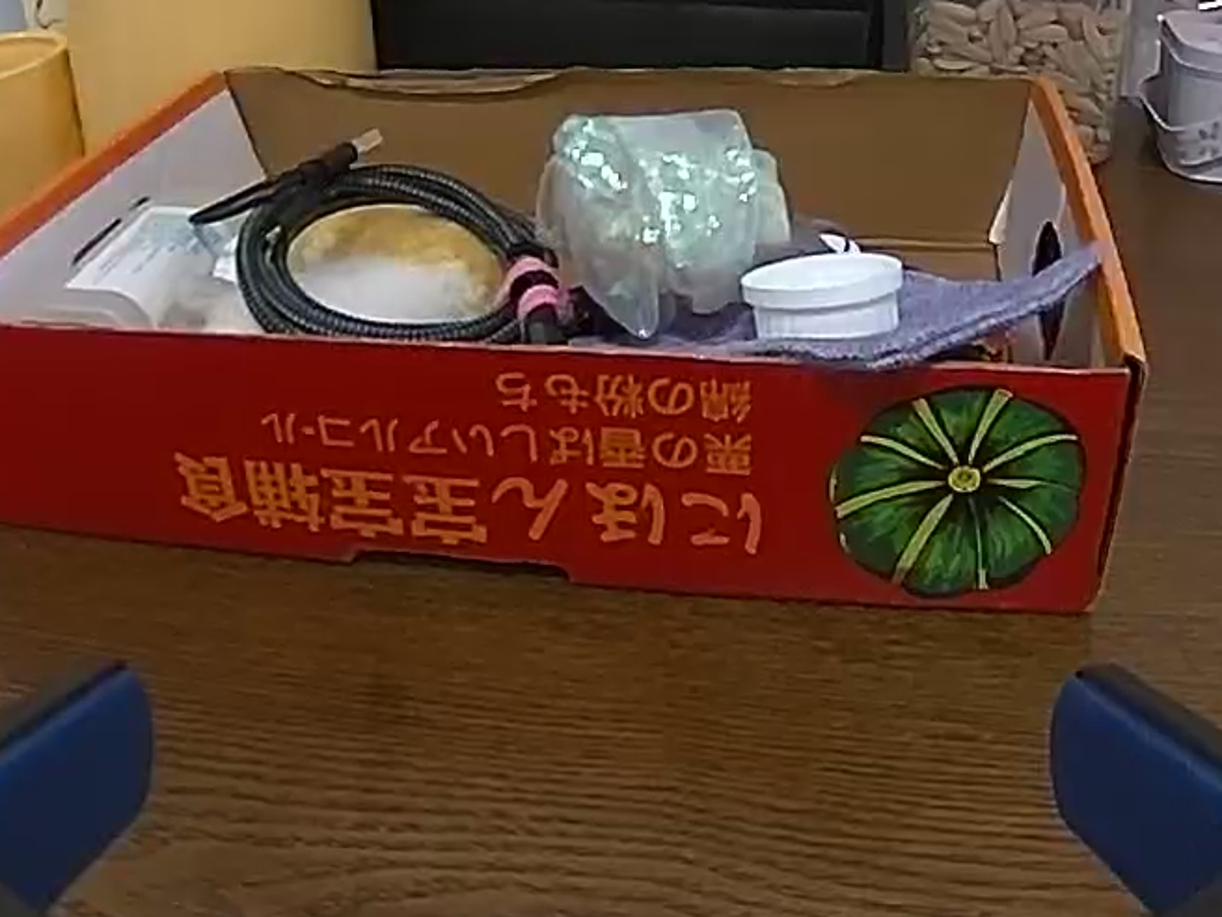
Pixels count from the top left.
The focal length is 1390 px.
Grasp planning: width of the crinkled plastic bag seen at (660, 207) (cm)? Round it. 7 centimeters
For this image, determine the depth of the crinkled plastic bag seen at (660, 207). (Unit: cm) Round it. 35 centimeters
